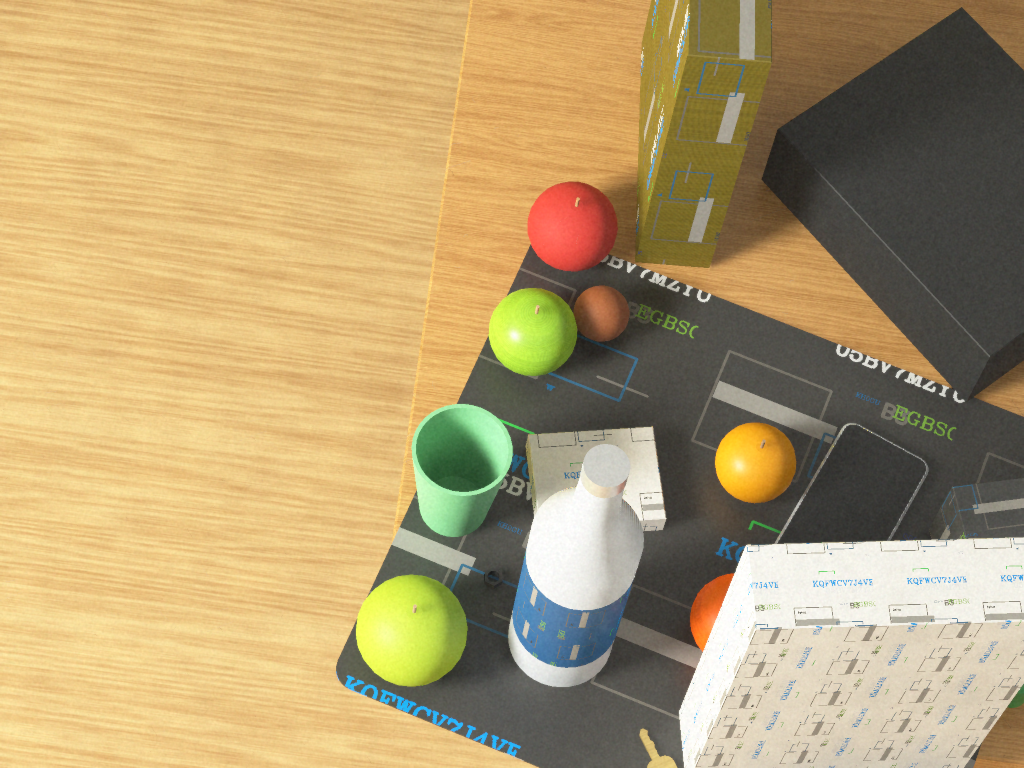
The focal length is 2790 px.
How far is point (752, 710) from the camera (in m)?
1.842
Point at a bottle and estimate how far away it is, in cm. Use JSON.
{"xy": [577, 574], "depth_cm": 183.4}
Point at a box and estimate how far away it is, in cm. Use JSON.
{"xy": [695, 120], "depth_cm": 198.2}
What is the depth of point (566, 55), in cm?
225.1
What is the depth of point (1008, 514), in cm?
201.1
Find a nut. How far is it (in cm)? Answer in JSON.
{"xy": [496, 573], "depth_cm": 204.0}
